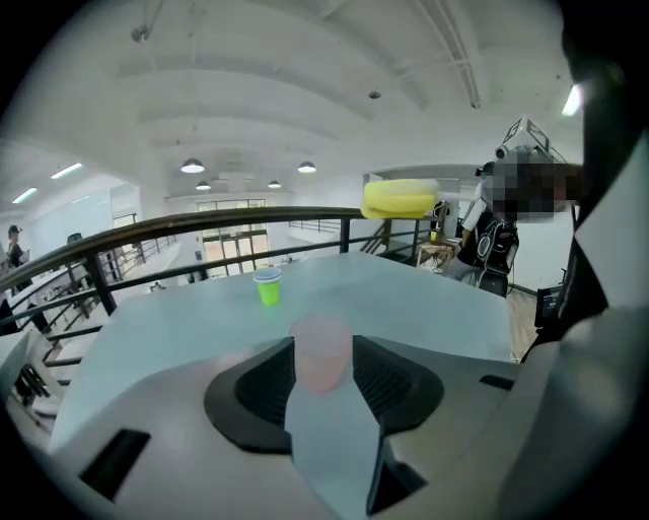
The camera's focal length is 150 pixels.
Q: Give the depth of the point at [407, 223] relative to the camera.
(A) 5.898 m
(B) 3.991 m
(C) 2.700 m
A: (B)
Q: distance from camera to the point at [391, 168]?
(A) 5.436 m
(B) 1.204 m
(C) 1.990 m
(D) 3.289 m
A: (D)
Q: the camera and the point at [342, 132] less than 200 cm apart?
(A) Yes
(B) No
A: (B)
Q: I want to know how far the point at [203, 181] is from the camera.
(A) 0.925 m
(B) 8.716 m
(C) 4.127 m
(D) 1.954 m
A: (C)
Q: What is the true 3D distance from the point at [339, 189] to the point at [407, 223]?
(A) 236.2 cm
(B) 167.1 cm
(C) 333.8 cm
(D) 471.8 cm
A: (A)
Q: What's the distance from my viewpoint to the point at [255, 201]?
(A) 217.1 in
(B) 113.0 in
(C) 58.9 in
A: (A)
